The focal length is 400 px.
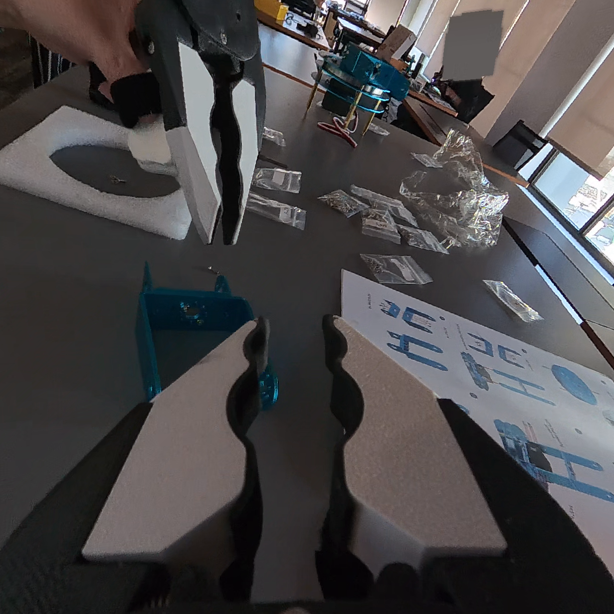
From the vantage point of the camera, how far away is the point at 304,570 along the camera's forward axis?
14.8 centimetres

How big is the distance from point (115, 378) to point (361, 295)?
197mm

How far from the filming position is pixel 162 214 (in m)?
0.278

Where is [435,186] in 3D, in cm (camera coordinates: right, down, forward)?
(19.3, -17.7, 64.1)

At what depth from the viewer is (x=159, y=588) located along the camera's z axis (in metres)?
0.057

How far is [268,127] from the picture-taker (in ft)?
1.748

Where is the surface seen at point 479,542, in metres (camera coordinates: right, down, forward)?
(0.028, 0.038, 0.061)

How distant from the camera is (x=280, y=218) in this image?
363 mm

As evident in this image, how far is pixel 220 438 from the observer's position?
81 mm

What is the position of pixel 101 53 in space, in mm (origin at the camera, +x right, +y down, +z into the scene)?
(-120, -144, 251)

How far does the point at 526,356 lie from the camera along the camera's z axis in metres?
0.352

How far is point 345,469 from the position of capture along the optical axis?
0.243 feet

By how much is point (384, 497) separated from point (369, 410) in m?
0.024

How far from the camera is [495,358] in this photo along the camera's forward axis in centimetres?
32.6
